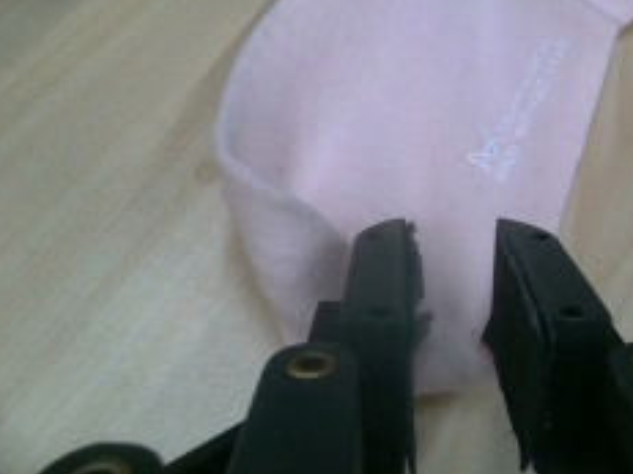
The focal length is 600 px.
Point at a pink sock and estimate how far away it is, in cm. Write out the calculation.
Location: (431, 80)
Endpoints: (266, 12), (577, 167)
Span in the image = sqrt((577 - 266)^2 + (167 - 12)^2) = 347 px
True span ≈ 7.7 cm
Distance from the camera = focal length * true span / span in the image = 600 * 7.7 / 347 = 13.3 cm
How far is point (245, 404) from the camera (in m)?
0.102
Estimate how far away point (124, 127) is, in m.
0.123
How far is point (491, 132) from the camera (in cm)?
12.6
